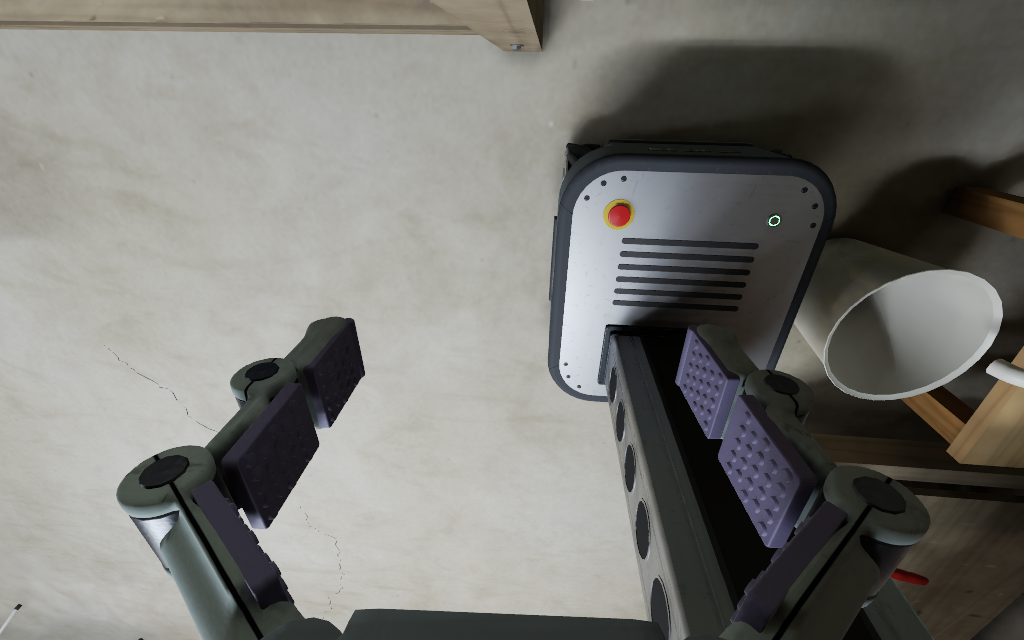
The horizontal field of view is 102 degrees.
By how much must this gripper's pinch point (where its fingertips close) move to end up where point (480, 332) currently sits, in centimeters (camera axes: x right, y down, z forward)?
(-8.3, 2.2, 92.4)

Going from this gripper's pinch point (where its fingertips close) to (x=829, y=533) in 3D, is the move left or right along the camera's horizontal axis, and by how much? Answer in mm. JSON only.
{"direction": "right", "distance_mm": 51}

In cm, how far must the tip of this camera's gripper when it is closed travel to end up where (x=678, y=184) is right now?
57.4

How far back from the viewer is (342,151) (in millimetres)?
873

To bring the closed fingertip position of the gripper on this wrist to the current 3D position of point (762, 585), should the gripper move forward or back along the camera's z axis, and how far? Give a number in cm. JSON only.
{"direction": "back", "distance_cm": 7.7}

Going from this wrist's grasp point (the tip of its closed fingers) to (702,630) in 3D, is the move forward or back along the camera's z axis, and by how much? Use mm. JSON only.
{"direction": "forward", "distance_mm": 194}

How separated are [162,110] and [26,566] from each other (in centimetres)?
233.5

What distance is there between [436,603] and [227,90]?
6.167ft

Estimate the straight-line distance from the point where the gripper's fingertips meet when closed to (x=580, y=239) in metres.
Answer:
0.557

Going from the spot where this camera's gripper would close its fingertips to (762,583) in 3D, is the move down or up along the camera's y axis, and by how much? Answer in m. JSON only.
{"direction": "down", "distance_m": 0.030}

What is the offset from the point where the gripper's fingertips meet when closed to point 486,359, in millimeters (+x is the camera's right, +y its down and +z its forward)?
(-70, 95, 963)

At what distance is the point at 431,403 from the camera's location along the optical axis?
119.4 centimetres

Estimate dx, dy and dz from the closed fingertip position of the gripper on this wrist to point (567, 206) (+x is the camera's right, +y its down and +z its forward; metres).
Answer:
(0.083, -0.185, 0.506)

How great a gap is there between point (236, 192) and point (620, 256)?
854 mm

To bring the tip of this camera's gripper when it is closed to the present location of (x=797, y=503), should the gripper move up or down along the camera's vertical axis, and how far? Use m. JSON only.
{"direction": "down", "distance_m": 0.027}

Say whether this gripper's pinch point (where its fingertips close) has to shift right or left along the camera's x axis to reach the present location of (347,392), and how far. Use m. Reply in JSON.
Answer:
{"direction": "left", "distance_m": 0.054}

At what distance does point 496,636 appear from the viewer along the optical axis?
4.8 centimetres

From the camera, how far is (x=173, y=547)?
74mm

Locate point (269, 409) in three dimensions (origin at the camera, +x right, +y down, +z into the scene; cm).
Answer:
(-5.6, 2.1, 9.7)

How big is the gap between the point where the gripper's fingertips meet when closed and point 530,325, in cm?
90.2
